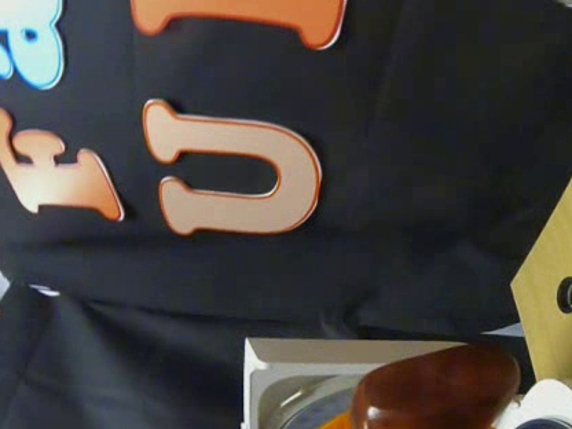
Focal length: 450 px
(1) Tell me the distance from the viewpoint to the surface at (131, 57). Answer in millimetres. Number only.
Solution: 608
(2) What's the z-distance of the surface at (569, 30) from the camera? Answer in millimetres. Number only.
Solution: 447
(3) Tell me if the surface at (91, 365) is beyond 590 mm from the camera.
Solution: yep
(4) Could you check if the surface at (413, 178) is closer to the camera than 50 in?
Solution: yep
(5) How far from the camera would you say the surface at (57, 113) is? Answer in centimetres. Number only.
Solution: 71.1
